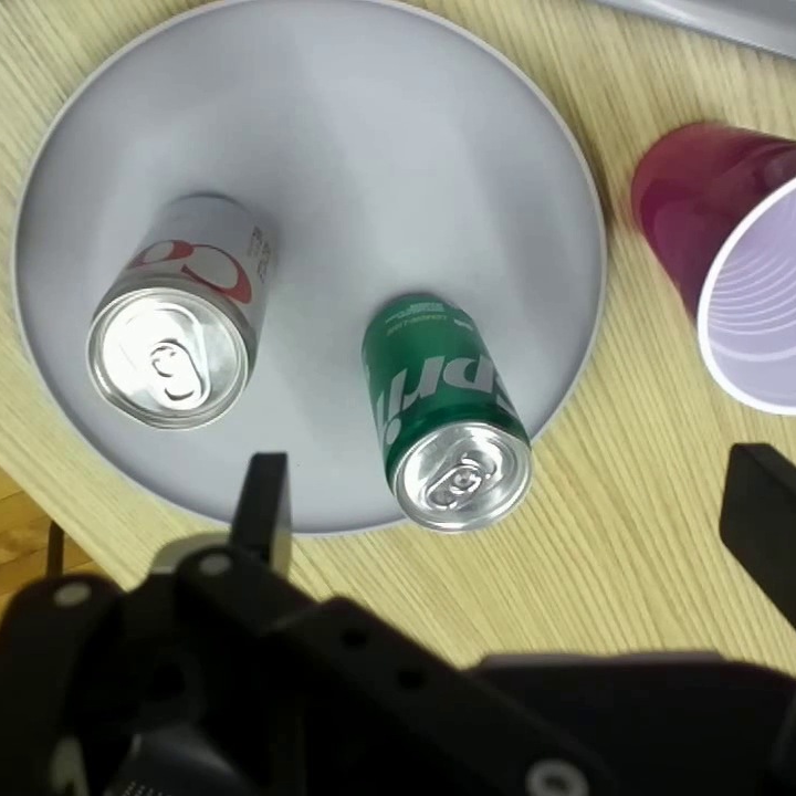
[INFO] the green can located at (x=453, y=440) range from camera: 29.0 cm
[INFO] required jaw opening for the silver can located at (x=178, y=318): 5.2 cm
[INFO] the green can located at (x=453, y=440) physical width: 5.3 cm
